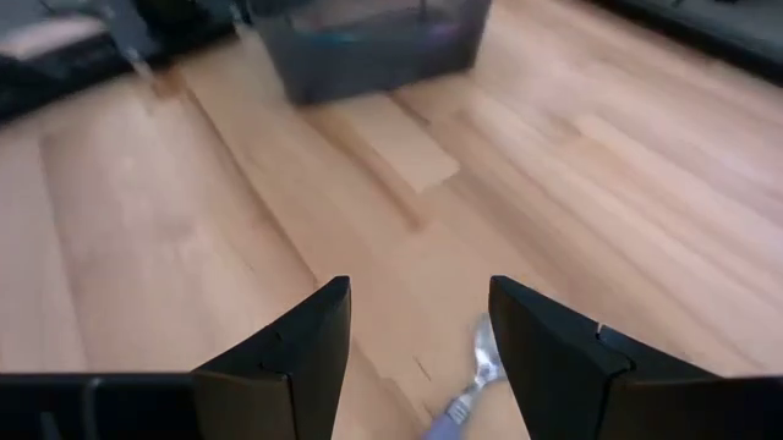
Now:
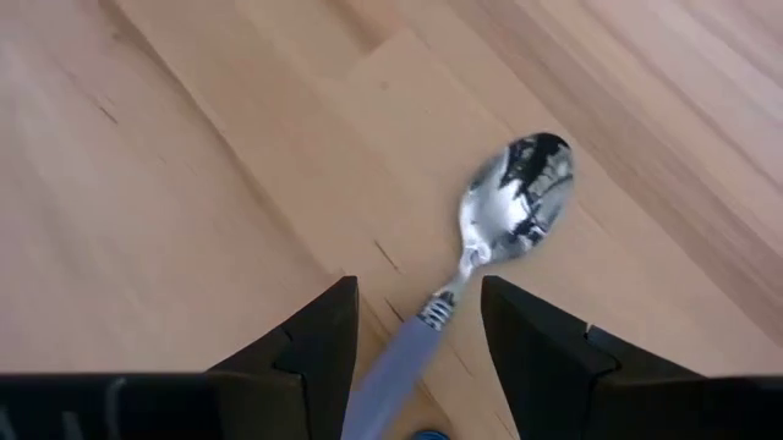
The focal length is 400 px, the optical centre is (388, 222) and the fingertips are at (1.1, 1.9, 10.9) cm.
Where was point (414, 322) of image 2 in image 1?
[442, 418]
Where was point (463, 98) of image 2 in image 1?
[477, 266]
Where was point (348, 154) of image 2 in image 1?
[399, 299]
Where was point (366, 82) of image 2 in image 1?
[412, 254]
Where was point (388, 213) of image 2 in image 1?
[425, 339]
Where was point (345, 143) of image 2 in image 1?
[398, 292]
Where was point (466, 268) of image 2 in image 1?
[480, 381]
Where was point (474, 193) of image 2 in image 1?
[483, 329]
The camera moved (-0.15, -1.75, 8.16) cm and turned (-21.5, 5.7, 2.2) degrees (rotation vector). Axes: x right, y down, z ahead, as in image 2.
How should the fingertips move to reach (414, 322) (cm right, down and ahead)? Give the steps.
In image 1: (442, 418)
Lens distortion: small
Without the rotation = (442, 418) rotated by (21.5, -5.7, -2.2) degrees = (402, 252)
Disparity in y = 252 - 322 = -70 px
Pixels from centre = 252 - 222 = 30 px
Depth = (focal length × move down - pixels from centre × move ahead) / disparity = (400 × (-1.75) - 30 × 8.16) / (-70) = (-700 - 244.8) / (-70) = -944.8 / (-70) = 13.5 cm
Right of the camera = (x - centre x) × depth / focal length = (414 - 388) × 13.5 / 400 = 0.9 cm
Down from the camera = (y - centre y) × depth / focal length = (322 - 222) × 13.5 / 400 = 3.4 cm
From the fingertips = (right, down, depth) - fingertips = (0.9, 3.4, 13.5) - (1.1, 1.9, 10.9) = (-0.2, 1.5, 2.6) cm
If I closed now, would that point be between the fingertips? no
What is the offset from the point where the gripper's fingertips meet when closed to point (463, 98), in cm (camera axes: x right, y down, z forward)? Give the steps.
In image 1: (477, 266)
Lens distortion: small
Without the rotation = (477, 266) rotated by (21.5, -5.7, -2.2) degrees = (436, 111)
Disparity in x = 436 - 463 = -27 px
Pixels from centre = 436 - 388 = 48 px
Depth = (focal length × move right - pixels from centre × move ahead) / disparity = (400 × (-0.15) - 48 × 8.16) / (-27) = (-60 - 391.68) / (-27) = -451.68 / (-27) = 16.7 cm
Right of the camera = (x - centre x) × depth / focal length = (463 - 388) × 16.7 / 400 = 3.1 cm
Down from the camera = (y - centre y) × depth / focal length = (98 - 222) × 16.7 / 400 = -5.2 cm
From the fingertips = (right, down, depth) - fingertips = (3.1, -5.2, 16.7) - (1.1, 1.9, 10.9) = (2.0, -7.1, 5.8) cm
If I closed now, would that point be between the fingertips? no
